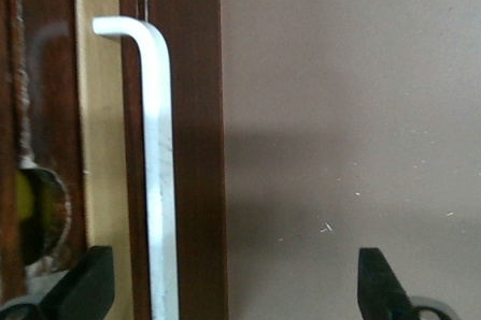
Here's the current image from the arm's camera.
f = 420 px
- Distance between end-effector fingertips and the handle (cm)? Tell me briefly.
- Something like 4.9 cm.
